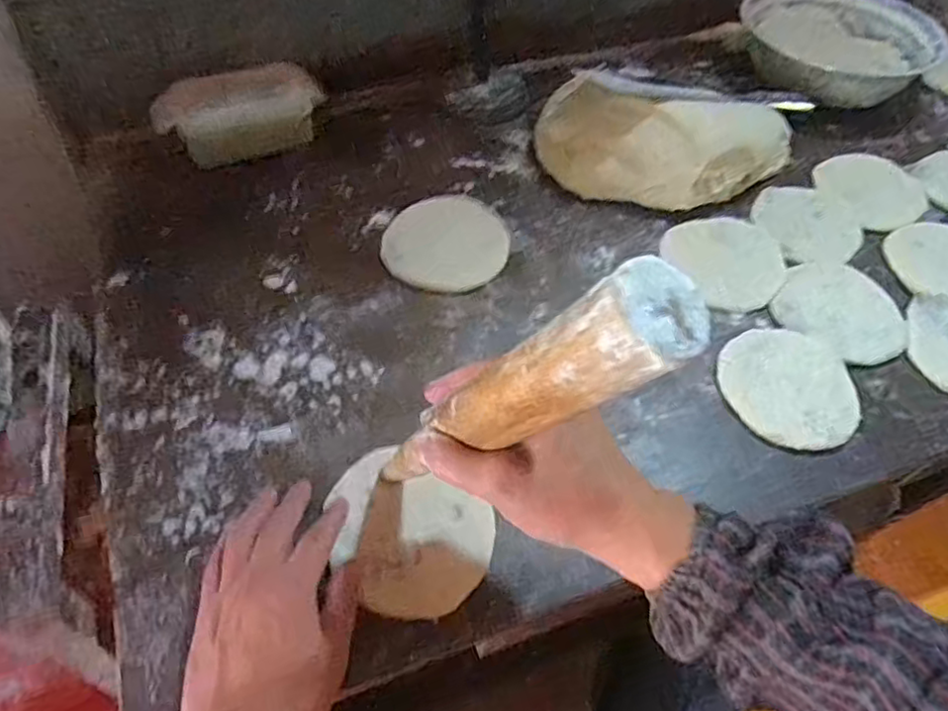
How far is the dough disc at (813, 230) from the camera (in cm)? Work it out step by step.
Opposite edges: (759, 193), (851, 258)
Real span ≈ 11.0 cm
Span in the image = √((851 − 759)² + (258 − 193)²) = 113 px
Focal length ≈ 650 px
Distance from the camera = focal length × real span / span in the image = 650 × 11.0 / 113 = 63.3 cm
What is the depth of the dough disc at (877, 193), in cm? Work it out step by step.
Opposite edges: (833, 156), (912, 222)
Real span ≈ 10.5 cm
Span in the image = √((912 − 833)² + (222 − 156)²) = 103 px
Distance from the camera = focal length × real span / span in the image = 650 × 10.5 / 103 = 66.3 cm
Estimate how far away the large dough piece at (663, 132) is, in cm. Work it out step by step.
Opposite edges: (535, 122), (784, 168)
Real span ≈ 24.9 cm
Span in the image = √((784 − 535)² + (168 − 122)²) = 253 px
Distance from the camera = focal length × real span / span in the image = 650 × 24.9 / 253 = 64.0 cm
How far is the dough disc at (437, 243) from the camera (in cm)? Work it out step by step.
Opposite edges: (380, 243), (510, 243)
Real span ≈ 12.0 cm
Span in the image = 510 − 380 = 130 px
Distance from the camera = focal length × real span / span in the image = 650 × 12.0 / 130 = 60.0 cm
